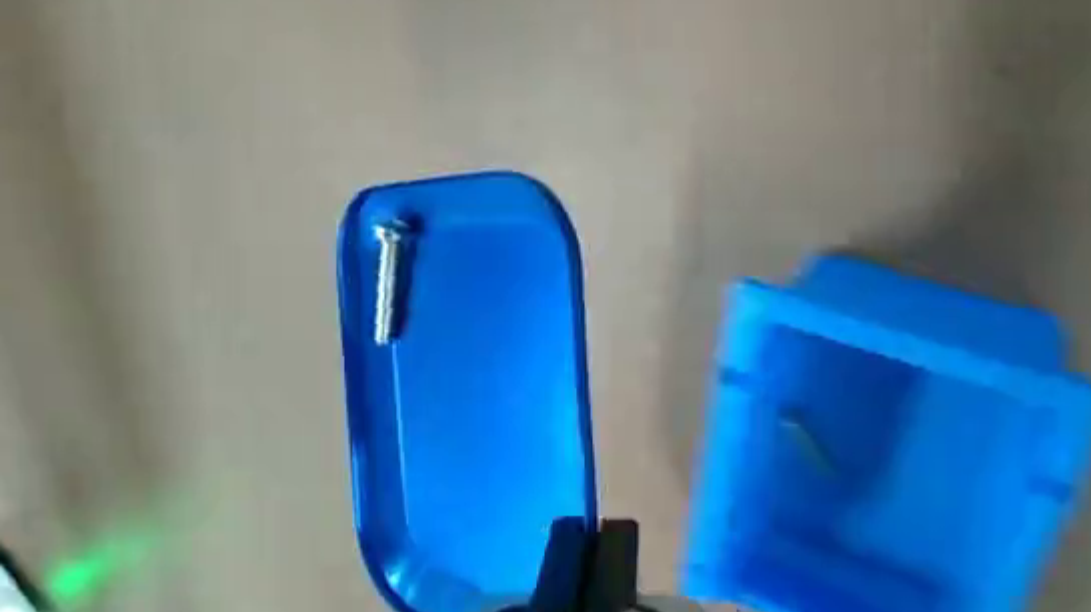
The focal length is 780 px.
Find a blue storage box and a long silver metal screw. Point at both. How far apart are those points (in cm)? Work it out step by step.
Blue storage box: pixel (901, 451), depth ≈ 32.5 cm
Long silver metal screw: pixel (393, 235), depth ≈ 17.4 cm
Gap across the image ≈ 18.4 cm
Depth gap = 32.5 - 17.4 = 15.1 cm
Distance = sqrt(gap across the image^2 + depth gap^2) = sqrt(18.4^2 + 15.1^2) = 23.8 cm
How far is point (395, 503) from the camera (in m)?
0.19
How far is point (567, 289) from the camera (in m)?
0.16
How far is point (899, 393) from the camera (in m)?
0.32
